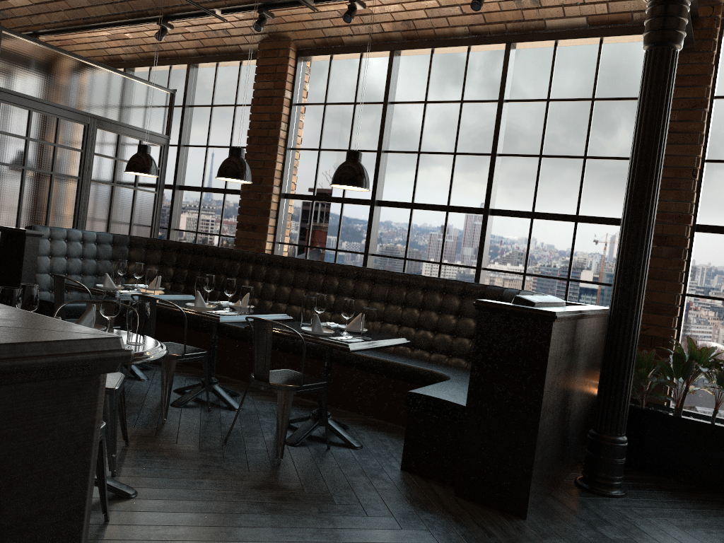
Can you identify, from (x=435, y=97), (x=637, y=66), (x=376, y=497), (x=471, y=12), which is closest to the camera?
(x=376, y=497)

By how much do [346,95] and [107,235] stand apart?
3022mm

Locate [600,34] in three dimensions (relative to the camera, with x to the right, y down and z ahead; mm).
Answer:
(2041, -2029, 5363)

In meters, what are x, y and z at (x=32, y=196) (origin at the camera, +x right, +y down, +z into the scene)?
(-3.43, -0.79, 6.54)

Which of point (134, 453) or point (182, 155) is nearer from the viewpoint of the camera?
point (134, 453)

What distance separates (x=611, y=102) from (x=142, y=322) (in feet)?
14.2

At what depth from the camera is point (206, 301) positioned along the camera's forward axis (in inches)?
211

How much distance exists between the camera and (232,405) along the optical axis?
4.88m

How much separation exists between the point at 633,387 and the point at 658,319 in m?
0.58

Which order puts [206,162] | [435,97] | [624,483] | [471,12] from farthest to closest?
[206,162] > [435,97] > [471,12] > [624,483]

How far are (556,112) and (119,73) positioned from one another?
16.0ft

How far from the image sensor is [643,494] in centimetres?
411

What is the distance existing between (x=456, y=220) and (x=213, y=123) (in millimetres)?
3495

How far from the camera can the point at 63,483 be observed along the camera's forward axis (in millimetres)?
950

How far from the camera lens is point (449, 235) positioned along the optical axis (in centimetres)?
609

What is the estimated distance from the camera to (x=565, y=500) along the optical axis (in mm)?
3806

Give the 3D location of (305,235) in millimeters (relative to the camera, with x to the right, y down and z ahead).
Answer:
(-633, -405, 6976)

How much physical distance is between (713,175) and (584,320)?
1.90 metres

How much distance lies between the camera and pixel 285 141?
708 centimetres

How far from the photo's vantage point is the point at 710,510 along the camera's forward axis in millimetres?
3969

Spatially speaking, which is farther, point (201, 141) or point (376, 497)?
point (201, 141)

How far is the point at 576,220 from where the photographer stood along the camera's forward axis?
5.46 metres

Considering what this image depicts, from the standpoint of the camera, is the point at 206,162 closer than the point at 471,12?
No
